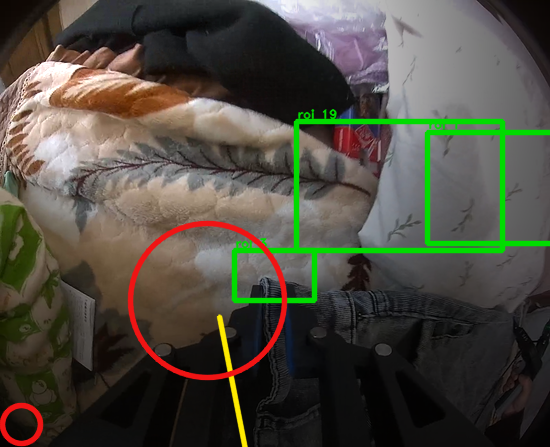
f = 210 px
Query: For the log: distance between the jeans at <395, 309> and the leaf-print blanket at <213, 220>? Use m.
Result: 0.134 m
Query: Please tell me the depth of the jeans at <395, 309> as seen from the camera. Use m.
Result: 0.123 m
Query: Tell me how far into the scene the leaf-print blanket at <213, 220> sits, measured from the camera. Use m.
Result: 0.115 m
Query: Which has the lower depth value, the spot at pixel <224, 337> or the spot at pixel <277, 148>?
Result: The spot at pixel <224, 337>
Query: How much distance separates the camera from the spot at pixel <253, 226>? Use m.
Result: 0.121 m
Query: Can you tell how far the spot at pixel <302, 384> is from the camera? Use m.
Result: 0.111 m
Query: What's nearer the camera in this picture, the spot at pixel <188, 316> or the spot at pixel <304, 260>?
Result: The spot at pixel <188, 316>
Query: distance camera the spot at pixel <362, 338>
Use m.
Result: 0.121 m
